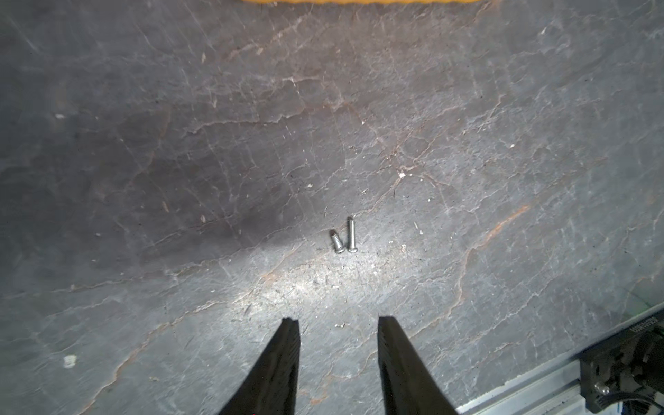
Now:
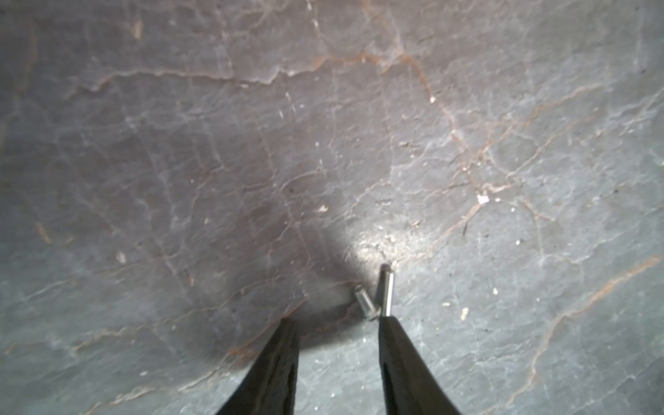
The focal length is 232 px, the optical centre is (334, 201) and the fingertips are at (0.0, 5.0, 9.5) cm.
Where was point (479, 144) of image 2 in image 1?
[393, 144]
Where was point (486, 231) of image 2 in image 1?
[407, 194]
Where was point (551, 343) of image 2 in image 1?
[467, 268]
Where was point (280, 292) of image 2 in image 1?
[289, 236]
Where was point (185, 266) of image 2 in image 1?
[236, 223]
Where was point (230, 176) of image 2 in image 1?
[259, 170]
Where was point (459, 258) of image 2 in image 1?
[393, 211]
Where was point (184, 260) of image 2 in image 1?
[236, 219]
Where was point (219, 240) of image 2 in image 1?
[254, 206]
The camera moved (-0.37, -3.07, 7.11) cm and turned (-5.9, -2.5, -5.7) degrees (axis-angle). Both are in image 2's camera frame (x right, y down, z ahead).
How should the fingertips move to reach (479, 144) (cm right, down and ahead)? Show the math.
In image 1: (393, 144)
Lens distortion: small
With the camera's turn undone = (393, 144) rotated by (5.9, 2.5, 5.7) degrees = (413, 124)
Shift in x = 413 − 479 = -66 px
Pixels from centre = 413 − 334 = 79 px
Depth = (focal length × move right − pixels from centre × move ahead) / shift = (232 × (-0.37) − 79 × 7.11) / (-66) = (-85.84 − 561.69) / (-66) = -647.53 / (-66) = 9.8 cm
Right of the camera = (x − centre x) × depth / focal length = (479 − 334) × 9.8 / 232 = 6.1 cm
Down from the camera = (y − centre y) × depth / focal length = (144 − 201) × 9.8 / 232 = -2.4 cm
From the fingertips = (right, down, depth) − fingertips = (6.1, -2.4, 9.8) − (0.0, 5.0, 9.5) = (6.1, -7.4, 0.3) cm
Would closing now pinch that exact spot? no
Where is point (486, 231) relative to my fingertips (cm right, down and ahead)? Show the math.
In image 1: (407, 194)
Lens distortion: small
With the camera's turn undone = (407, 194) rotated by (5.9, 2.5, 5.7) degrees = (420, 178)
Shift in x = 420 − 486 = -66 px
Pixels from centre = 420 − 334 = 86 px
Depth = (focal length × move right − pixels from centre × move ahead) / shift = (232 × (-0.37) − 86 × 7.11) / (-66) = (-85.84 − 611.46) / (-66) = -697.3 / (-66) = 10.6 cm
Right of the camera = (x − centre x) × depth / focal length = (486 − 334) × 10.6 / 232 = 6.9 cm
Down from the camera = (y − centre y) × depth / focal length = (231 − 201) × 10.6 / 232 = 1.4 cm
From the fingertips = (right, down, depth) − fingertips = (6.9, 1.4, 10.6) − (0.0, 5.0, 9.5) = (6.9, -3.6, 1.1) cm
Would closing now pinch that exact spot? no
